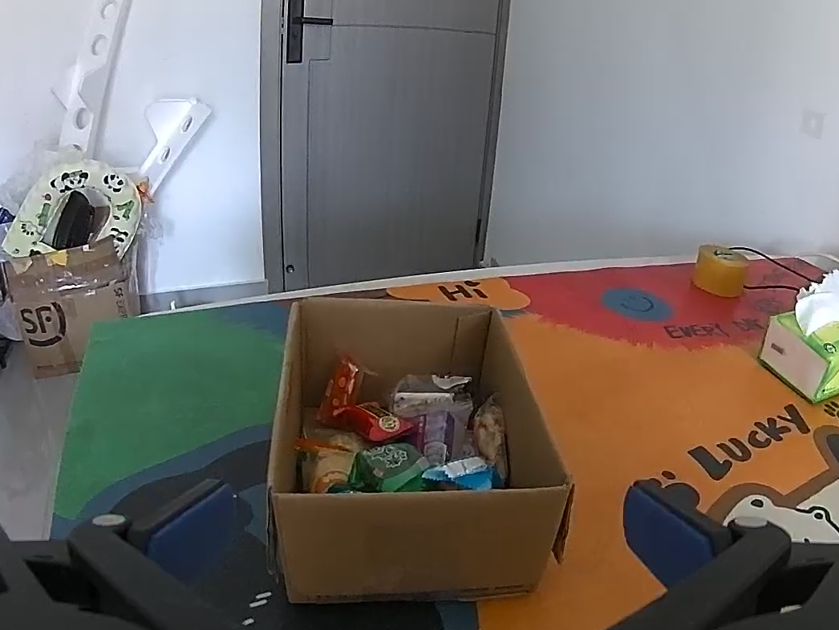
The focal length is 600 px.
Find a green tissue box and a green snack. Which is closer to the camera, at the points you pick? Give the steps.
Green tissue box: at (813, 367), depth ≈ 53.2 cm
Green snack: at (386, 468), depth ≈ 32.6 cm
Comparison: 32.6 < 53.2
Answer: green snack
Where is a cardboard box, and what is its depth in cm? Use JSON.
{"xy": [363, 544], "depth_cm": 29.0}
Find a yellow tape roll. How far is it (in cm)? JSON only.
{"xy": [719, 269], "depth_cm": 75.3}
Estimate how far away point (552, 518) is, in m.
0.295
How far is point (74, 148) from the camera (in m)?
1.484
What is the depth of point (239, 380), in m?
0.518
